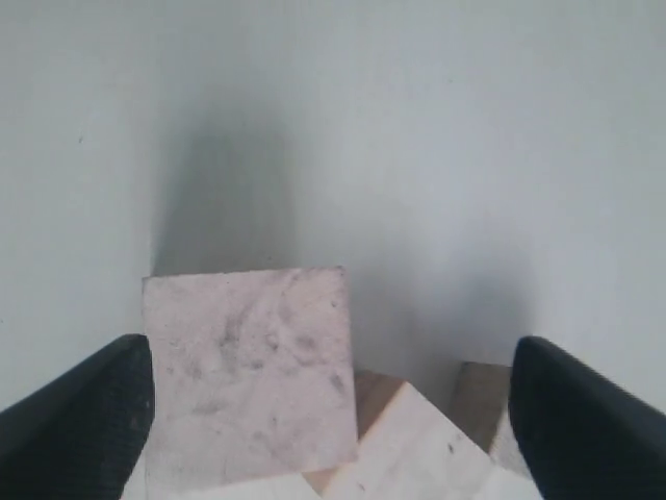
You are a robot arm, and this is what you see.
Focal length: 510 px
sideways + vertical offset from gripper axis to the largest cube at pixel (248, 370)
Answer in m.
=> You'd move 0.029 metres to the left and 0.042 metres down.
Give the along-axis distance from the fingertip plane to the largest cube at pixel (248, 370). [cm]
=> 5.8 centimetres.
